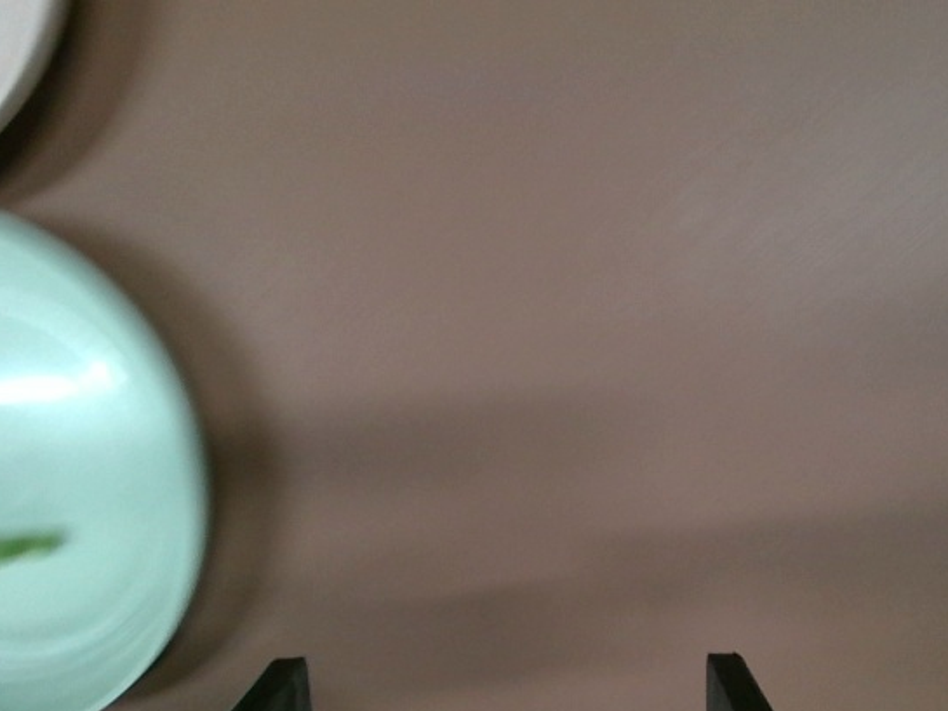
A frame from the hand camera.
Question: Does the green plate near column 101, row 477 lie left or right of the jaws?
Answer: To line up with the green plate near column 101, row 477, the gripper must shift left.

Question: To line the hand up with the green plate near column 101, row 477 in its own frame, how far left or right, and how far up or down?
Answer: The alignment correction needed for the green plate near column 101, row 477 in the end effector's frame is 16 centimeters left and 3 centimeters up.

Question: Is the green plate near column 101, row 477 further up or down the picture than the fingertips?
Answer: The green plate near column 101, row 477 is further up in the picture.

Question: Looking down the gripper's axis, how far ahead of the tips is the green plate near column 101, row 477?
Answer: The axial distance from the jaws to the green plate near column 101, row 477 is 9 centimeters.

